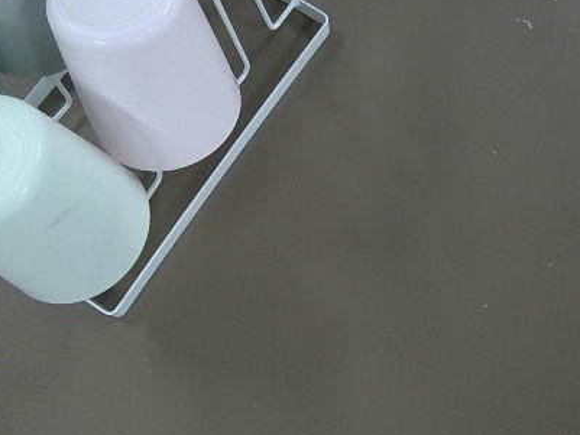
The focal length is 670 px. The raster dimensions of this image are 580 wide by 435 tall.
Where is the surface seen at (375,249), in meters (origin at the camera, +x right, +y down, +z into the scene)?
(0.050, 0.019, 0.394)

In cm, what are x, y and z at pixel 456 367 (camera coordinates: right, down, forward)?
(9.3, 8.5, 37.3)

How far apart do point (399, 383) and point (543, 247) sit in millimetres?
115

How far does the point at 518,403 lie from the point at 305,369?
11.9 centimetres

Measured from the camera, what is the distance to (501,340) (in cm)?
37.4

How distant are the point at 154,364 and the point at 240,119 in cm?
15.6

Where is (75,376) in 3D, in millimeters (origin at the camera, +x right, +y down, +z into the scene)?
(-121, 90, 392)

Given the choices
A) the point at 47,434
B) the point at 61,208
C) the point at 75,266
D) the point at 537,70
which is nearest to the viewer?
the point at 61,208

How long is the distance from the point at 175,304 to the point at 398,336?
0.130 meters

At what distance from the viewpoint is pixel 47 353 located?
1.303ft

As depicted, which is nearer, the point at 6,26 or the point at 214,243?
the point at 6,26

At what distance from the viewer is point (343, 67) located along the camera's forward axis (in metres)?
0.426

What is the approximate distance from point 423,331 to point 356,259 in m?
0.056

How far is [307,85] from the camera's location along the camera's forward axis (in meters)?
0.424

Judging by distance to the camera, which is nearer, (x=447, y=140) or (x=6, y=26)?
(x=6, y=26)

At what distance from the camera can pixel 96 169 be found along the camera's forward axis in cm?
28.7

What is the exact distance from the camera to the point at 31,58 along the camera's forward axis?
13.22 inches

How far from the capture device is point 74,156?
27.4cm

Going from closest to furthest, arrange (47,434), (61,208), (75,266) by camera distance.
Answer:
(61,208) < (75,266) < (47,434)

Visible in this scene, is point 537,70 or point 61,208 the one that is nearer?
point 61,208

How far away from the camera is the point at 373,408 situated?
37.2 centimetres

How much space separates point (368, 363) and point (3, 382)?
20.7 centimetres

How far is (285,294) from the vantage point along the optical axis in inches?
15.46
